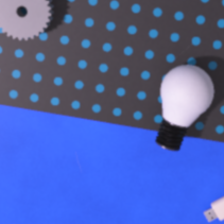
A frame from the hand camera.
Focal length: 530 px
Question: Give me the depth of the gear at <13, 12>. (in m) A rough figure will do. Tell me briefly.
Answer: The gear at <13, 12> lies at roughly 0.30 meters from the camera.

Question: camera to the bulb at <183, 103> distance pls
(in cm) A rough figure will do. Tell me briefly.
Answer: The bulb at <183, 103> lies at roughly 30 centimeters from the camera.

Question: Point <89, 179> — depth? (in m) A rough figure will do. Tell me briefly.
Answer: Point <89, 179> sits 0.35 meters from the camera.

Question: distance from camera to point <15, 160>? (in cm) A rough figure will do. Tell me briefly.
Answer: From where the picture was taken, point <15, 160> is about 35 centimeters away.

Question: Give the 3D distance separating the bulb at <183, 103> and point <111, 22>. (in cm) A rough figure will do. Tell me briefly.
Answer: A string stretched from the bulb at <183, 103> to point <111, 22> would measure 7 centimeters.

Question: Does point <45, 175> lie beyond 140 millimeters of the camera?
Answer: Yes

